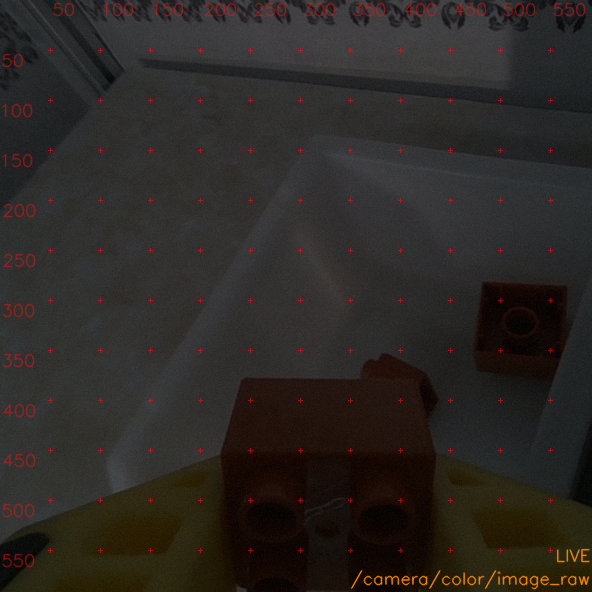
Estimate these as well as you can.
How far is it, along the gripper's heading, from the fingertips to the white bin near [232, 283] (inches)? 3.6
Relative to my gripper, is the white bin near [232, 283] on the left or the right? left
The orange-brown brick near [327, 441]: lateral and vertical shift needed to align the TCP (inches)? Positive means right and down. [+0.0, -0.8]
